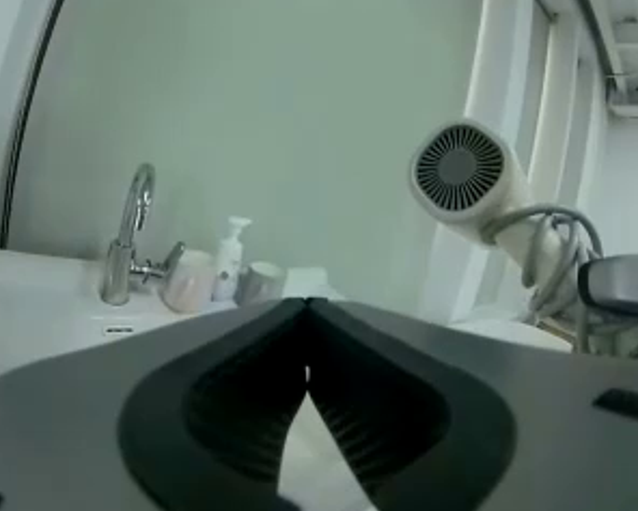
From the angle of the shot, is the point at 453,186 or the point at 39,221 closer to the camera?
the point at 453,186

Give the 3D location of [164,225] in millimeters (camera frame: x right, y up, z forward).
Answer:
(-365, 57, 735)

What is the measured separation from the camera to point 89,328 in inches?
18.80

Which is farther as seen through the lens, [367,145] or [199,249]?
[367,145]

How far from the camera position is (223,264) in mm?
634

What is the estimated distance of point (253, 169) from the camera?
82.1 cm

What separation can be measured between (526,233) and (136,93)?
0.732 m

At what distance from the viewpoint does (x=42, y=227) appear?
57.3 centimetres

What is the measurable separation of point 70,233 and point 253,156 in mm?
478

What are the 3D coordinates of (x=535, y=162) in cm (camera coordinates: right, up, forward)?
(167.6, 60.5, 219.8)

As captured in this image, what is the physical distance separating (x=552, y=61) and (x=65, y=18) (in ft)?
10.050

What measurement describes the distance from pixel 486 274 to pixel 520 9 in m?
1.653

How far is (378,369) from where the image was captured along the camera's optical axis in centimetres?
8.7

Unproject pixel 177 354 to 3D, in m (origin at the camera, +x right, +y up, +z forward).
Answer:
(-0.034, -0.026, 0.080)

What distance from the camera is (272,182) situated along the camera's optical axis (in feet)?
2.860

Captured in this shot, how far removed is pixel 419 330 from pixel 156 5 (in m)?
0.794

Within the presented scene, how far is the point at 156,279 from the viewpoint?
561 mm

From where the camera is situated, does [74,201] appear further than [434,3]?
No

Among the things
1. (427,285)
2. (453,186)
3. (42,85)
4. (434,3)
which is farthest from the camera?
(427,285)

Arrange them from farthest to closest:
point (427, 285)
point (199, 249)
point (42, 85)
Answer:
1. point (427, 285)
2. point (199, 249)
3. point (42, 85)

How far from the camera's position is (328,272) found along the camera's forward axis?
1.140m

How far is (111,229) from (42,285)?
0.230 meters

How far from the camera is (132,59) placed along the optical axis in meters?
0.542
